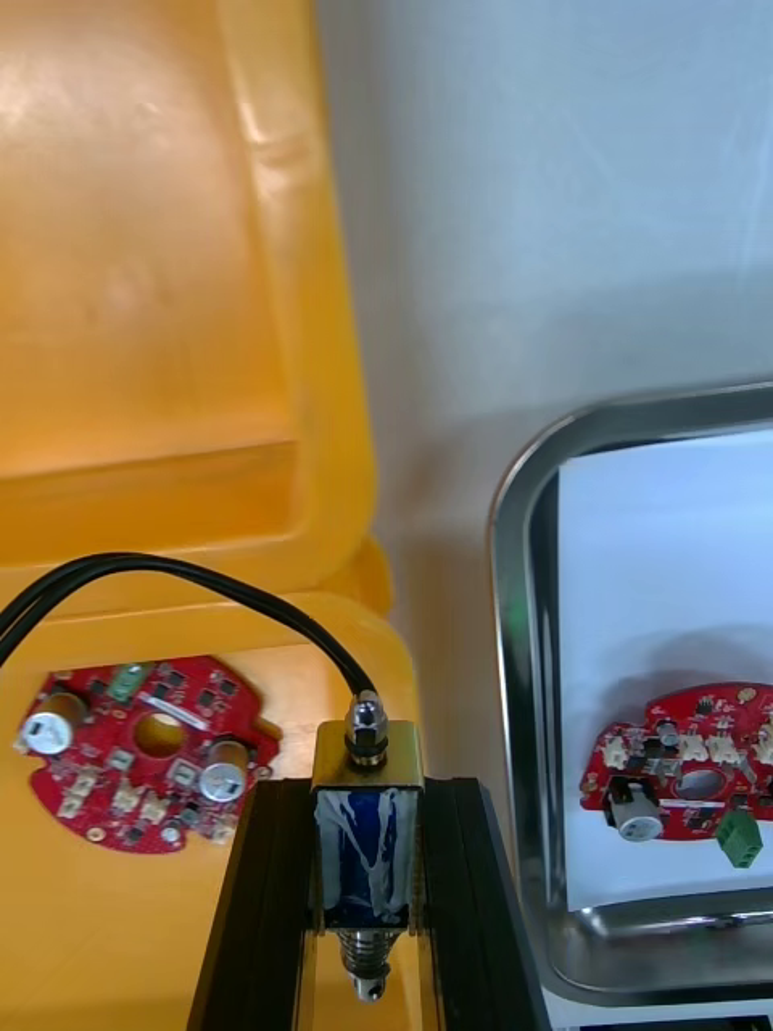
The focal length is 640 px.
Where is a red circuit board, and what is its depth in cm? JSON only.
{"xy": [205, 703], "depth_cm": 23.5}
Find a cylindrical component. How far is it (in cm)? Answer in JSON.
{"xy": [226, 767], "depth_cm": 22.5}
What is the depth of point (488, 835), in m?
0.088
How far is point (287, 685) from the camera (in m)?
0.239
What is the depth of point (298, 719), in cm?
24.4
